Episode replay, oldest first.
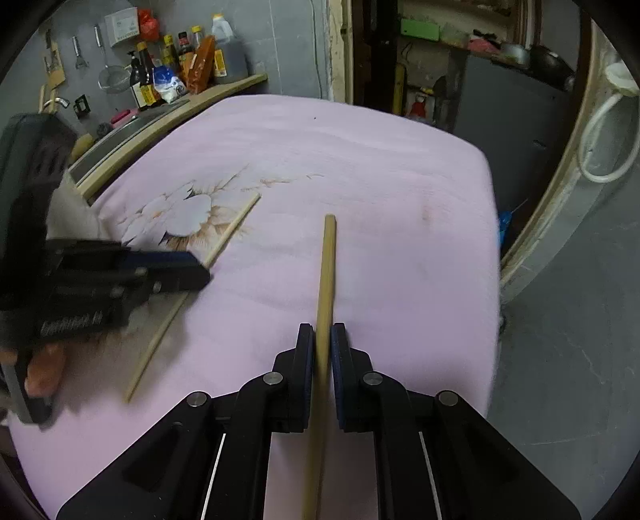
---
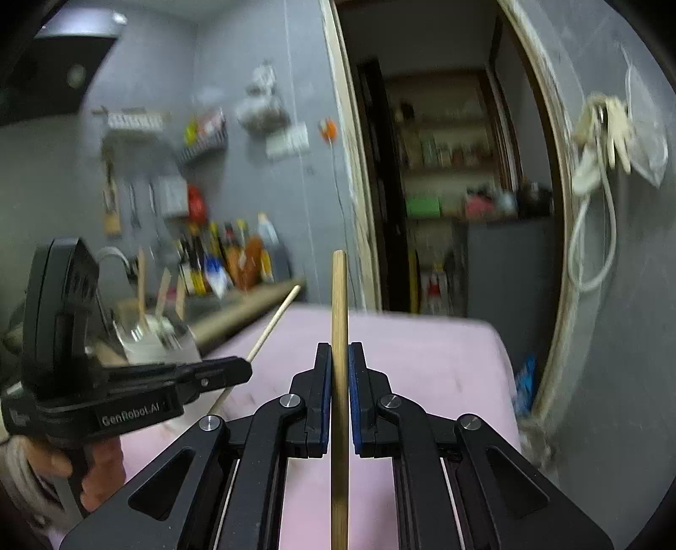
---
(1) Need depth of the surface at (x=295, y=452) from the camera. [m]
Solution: 0.065 m
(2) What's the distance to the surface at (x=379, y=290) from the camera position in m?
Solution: 0.904 m
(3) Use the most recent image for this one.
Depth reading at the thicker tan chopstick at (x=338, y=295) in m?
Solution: 0.134 m
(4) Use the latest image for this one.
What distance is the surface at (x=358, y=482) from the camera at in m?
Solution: 0.178 m
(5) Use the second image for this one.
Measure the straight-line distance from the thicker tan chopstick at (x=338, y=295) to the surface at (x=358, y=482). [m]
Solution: 0.175 m
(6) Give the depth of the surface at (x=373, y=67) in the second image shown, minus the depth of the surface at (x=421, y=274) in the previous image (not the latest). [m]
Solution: 1.137 m
